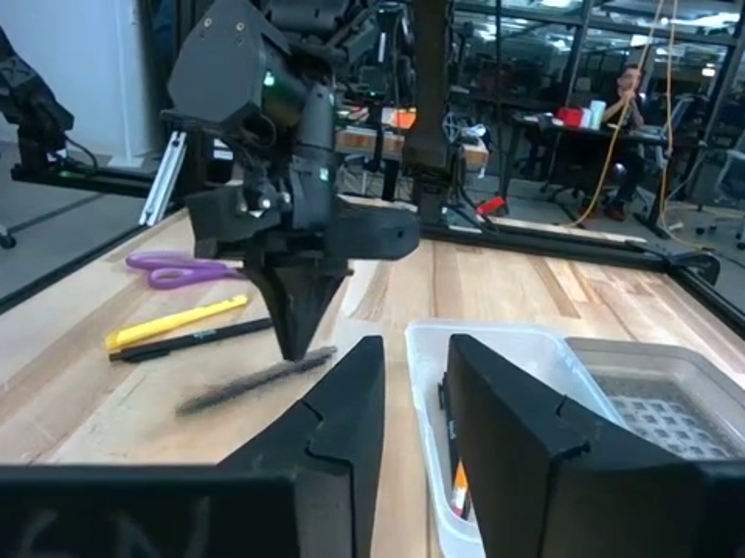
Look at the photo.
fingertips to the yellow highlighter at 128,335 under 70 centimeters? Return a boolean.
true
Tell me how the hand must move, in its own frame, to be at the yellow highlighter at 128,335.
21.4 centimeters to the left, then 13.0 centimeters down, then 26.7 centimeters forward
